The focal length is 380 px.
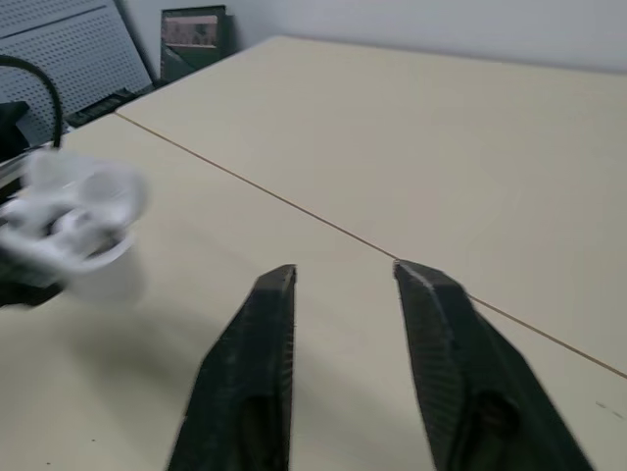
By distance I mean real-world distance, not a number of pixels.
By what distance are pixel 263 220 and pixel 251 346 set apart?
1.113ft

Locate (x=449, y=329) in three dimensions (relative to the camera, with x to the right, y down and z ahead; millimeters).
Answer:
(24, 16, 66)

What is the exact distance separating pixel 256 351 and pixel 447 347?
3.3 centimetres

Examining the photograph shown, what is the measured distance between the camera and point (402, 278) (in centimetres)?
9.5

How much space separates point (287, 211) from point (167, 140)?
29.8 centimetres

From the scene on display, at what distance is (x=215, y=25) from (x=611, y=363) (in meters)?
0.99

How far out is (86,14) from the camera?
1.00 meters

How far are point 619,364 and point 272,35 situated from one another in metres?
0.90

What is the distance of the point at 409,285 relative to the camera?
8.8cm

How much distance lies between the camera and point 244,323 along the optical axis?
2.75 inches

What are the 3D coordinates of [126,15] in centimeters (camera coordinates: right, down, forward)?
(-54.0, -63.8, 107.4)

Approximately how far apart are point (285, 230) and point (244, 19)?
0.74 m

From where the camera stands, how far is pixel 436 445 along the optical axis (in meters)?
0.07

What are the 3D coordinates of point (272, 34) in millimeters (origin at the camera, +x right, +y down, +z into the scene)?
(-99, -474, 882)

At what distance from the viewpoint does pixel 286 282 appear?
8.1 cm

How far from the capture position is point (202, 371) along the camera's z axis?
64 millimetres

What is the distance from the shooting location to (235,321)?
0.07 meters

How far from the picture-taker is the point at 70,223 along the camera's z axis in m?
0.15
